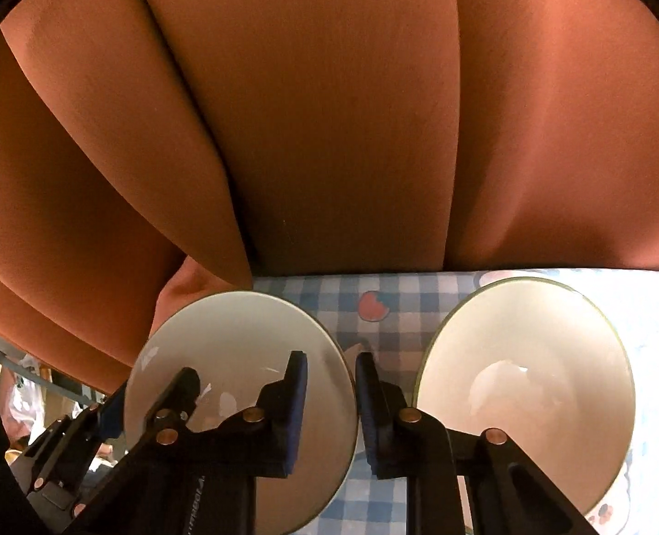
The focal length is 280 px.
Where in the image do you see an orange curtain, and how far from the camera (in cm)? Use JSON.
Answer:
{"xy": [332, 136], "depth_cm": 9.5}

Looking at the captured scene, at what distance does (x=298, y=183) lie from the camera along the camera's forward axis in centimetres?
11.5

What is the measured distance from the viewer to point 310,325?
11.7 centimetres

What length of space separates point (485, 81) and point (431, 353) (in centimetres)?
10.9

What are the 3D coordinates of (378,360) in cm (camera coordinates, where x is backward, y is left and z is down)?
(-16.7, -3.1, 5.7)

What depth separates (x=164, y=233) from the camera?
0.344ft

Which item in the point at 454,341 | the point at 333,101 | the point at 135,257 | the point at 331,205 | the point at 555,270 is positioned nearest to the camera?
the point at 333,101

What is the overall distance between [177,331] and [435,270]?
0.172 metres

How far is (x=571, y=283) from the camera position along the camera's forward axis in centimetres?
16.6

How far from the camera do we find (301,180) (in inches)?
4.46

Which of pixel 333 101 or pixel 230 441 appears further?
pixel 333 101

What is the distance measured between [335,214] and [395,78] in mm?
73

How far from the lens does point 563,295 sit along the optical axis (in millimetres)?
99

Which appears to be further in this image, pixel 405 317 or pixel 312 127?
pixel 405 317

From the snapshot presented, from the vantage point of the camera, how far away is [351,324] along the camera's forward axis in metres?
0.184

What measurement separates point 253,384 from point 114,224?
0.635 ft

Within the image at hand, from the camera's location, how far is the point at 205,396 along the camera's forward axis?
0.446ft

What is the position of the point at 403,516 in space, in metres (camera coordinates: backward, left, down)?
(-0.107, -0.041, 0.137)
